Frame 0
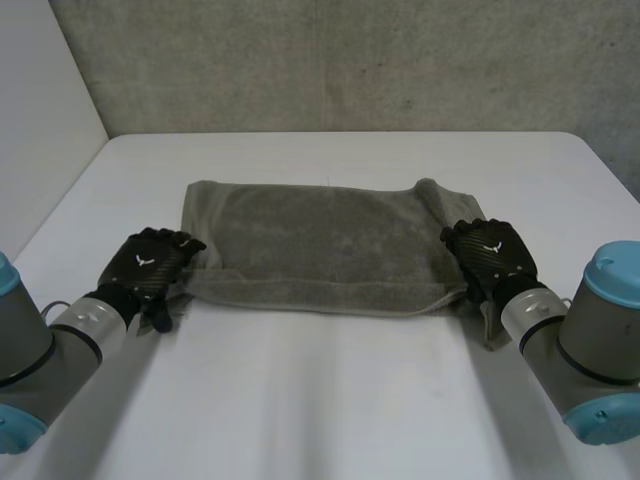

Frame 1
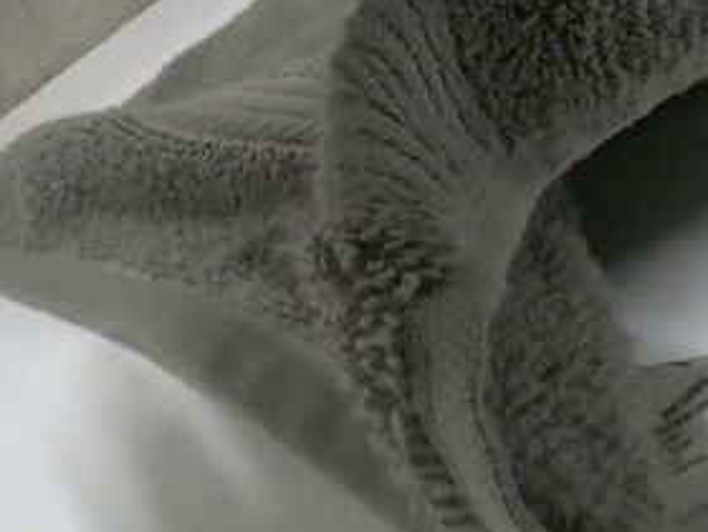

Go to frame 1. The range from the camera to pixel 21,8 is 63cm.
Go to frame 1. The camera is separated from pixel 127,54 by 61cm.
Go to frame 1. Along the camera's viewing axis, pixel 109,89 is 58cm out.
